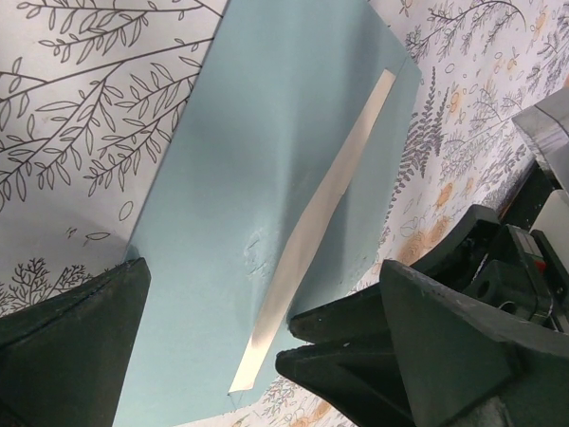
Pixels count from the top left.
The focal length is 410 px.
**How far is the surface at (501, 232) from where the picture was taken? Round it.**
19 cm

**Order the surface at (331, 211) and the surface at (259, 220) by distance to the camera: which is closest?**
The surface at (259, 220)

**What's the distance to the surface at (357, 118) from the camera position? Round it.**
21 cm

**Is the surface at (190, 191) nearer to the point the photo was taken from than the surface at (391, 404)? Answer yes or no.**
Yes

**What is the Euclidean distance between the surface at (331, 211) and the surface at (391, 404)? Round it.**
10 cm

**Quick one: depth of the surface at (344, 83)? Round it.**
19 cm

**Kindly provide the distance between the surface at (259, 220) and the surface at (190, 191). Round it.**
4 cm

